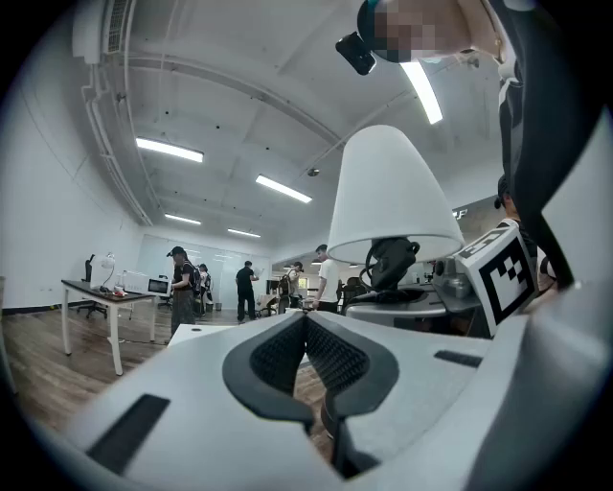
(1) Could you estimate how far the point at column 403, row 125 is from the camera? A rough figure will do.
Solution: 6 ft
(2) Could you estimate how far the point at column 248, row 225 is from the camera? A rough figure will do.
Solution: 19 ft
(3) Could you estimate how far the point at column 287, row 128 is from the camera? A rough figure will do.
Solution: 7 ft
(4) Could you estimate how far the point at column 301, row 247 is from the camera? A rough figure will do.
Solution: 16 ft
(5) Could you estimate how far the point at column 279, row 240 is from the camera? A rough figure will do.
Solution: 20 ft
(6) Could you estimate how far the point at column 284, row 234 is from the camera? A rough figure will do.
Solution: 19 ft
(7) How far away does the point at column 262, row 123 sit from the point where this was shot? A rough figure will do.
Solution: 6 ft
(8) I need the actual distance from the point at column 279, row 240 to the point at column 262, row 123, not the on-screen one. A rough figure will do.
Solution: 15 ft
